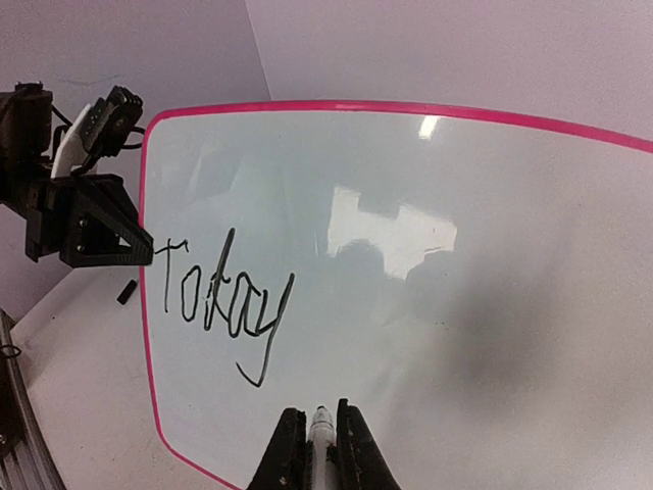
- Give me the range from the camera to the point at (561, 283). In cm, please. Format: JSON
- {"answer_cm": 13.4}
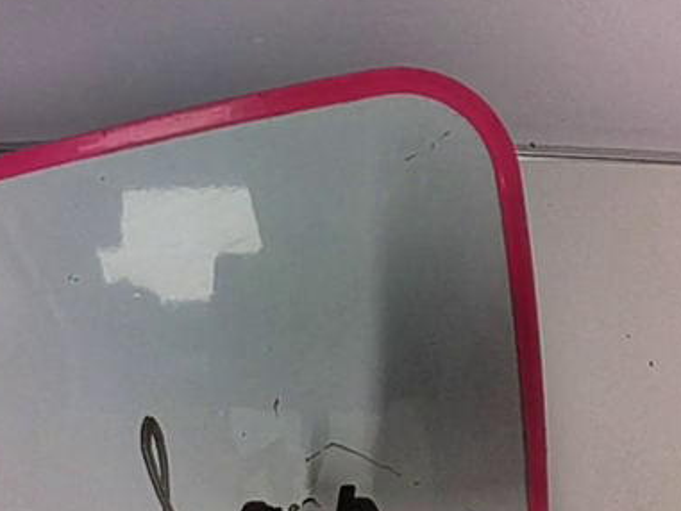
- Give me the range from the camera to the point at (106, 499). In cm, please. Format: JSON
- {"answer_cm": 14.3}
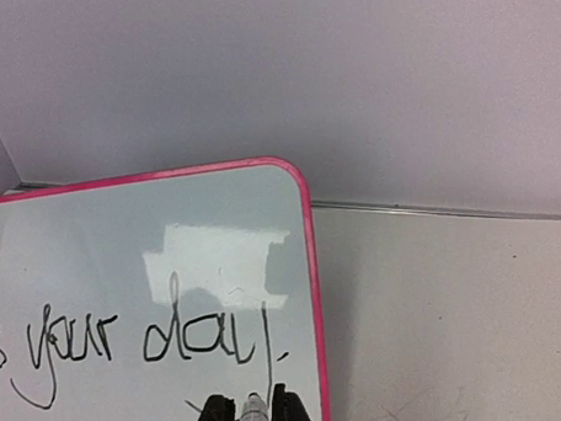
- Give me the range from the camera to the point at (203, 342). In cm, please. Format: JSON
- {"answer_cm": 27.1}
